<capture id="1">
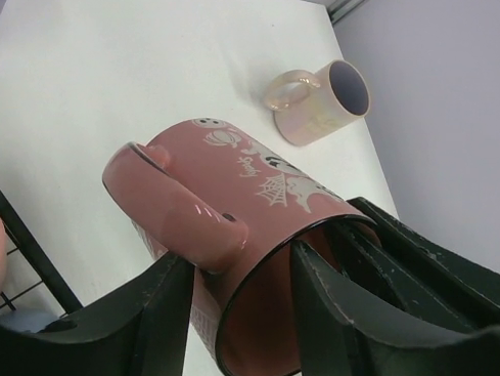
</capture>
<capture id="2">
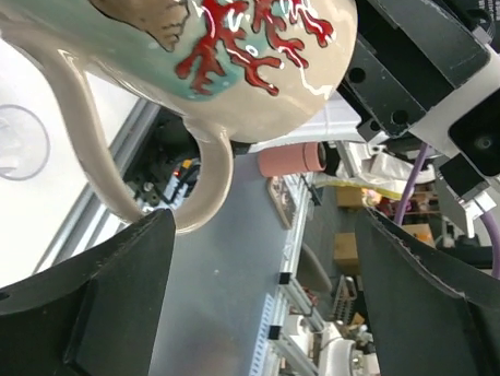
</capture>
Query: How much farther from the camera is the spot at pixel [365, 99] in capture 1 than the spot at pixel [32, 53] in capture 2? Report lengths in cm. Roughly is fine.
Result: 46 centimetres
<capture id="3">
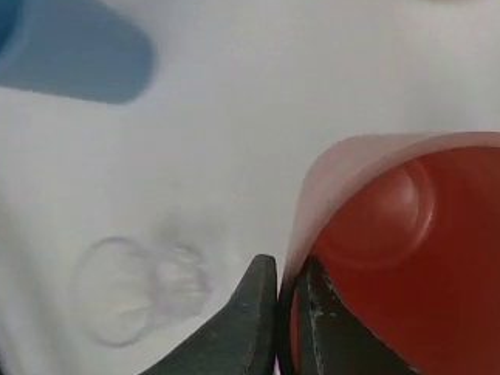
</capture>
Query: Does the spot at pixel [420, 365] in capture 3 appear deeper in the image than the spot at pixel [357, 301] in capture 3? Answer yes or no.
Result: No
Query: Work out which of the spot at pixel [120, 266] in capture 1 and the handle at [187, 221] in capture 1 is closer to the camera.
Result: The handle at [187, 221] in capture 1
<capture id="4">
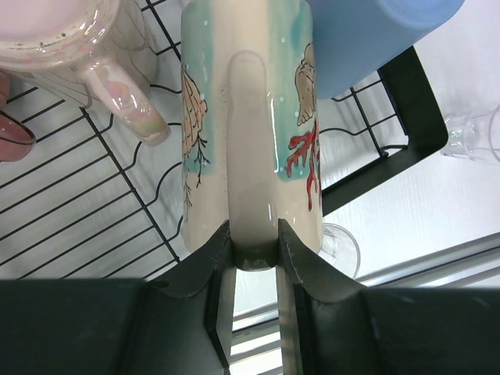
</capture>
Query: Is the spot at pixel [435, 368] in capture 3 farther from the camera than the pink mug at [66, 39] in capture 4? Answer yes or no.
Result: Yes
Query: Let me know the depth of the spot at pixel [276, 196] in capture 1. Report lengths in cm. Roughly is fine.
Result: 15 centimetres
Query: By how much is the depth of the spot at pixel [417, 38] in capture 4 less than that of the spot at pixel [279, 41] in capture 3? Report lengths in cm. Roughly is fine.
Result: 25 centimetres
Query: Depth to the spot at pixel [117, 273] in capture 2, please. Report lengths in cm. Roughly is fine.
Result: 10 centimetres
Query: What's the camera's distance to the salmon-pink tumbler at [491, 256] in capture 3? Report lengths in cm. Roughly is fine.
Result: 18 centimetres
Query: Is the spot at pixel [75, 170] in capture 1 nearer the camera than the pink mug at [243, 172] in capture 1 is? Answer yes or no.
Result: No
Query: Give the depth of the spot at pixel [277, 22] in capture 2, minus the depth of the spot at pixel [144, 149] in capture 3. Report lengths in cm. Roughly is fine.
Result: -31 centimetres
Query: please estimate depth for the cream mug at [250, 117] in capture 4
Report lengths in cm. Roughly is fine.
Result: 14 centimetres
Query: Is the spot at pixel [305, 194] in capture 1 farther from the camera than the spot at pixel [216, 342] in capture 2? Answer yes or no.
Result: No
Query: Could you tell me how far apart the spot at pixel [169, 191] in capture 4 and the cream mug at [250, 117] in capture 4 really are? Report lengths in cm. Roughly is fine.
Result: 15 centimetres
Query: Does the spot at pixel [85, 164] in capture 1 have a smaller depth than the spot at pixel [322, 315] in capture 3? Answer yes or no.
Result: No
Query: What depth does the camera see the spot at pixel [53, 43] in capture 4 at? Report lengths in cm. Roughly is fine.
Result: 13 centimetres
